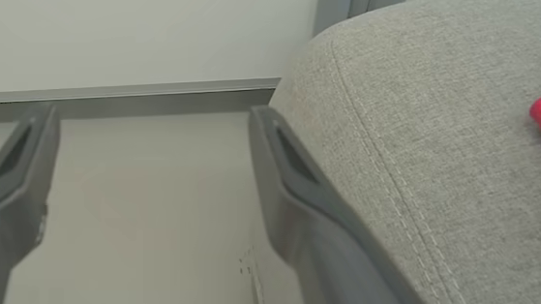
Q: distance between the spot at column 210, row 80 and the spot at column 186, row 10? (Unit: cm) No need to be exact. 12
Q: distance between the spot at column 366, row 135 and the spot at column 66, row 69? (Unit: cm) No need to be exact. 49
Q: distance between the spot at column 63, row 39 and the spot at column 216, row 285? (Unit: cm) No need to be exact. 36
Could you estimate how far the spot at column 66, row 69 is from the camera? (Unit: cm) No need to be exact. 62
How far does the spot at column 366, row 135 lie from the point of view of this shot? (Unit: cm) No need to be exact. 28
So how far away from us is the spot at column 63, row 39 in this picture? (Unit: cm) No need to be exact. 58
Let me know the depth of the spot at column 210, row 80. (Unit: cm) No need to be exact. 68
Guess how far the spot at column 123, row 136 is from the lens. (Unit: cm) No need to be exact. 70
